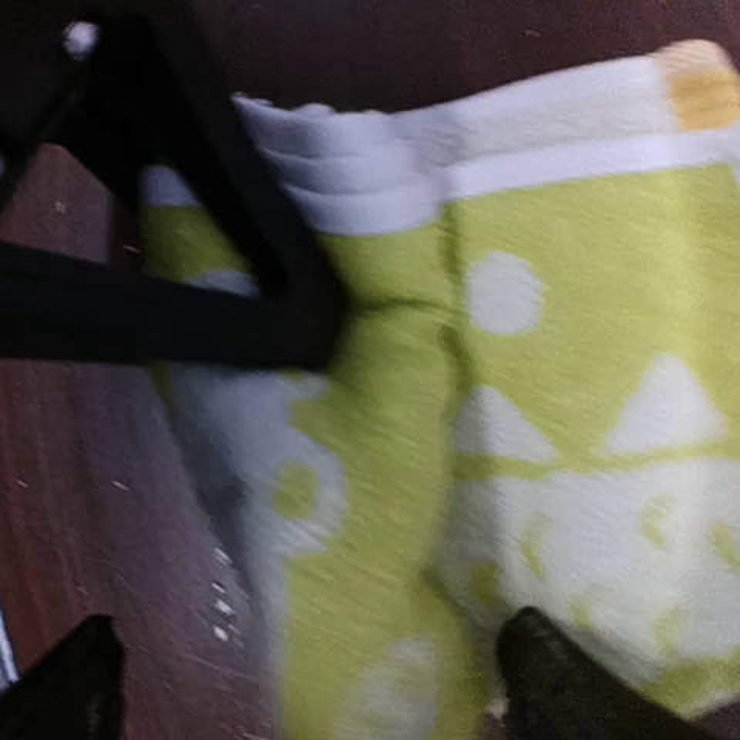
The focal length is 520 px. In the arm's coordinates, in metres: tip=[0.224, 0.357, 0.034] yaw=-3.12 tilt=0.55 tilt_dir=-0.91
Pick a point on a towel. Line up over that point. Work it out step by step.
Towel: at (540, 423)
Where the gripper would land: (347, 599)
Offset right in the image ~ 0.041 m
Offset up in the image ~ 0.043 m
Image right, in the arm's axes = (cos(yaw), sin(yaw)) = (cos(-3.12), sin(-3.12)) = (-1.000, -0.022)
Image up, in the arm's axes = (-sin(yaw), cos(yaw)) = (0.022, -1.000)
Move = offset right * image right + offset up * image up = 0.041 * (-1.000, -0.022) + 0.043 * (0.022, -1.000) = (-0.040, -0.044) m
New position = tip + move = (0.224, 0.357) + (-0.040, -0.044) = (0.184, 0.313) m
Length of the move = sqrt((-0.040)**2 + (-0.044)**2) = 0.059 m
Lined up before the move (within 0.02 m)? 0.059 >= 0.02, so no
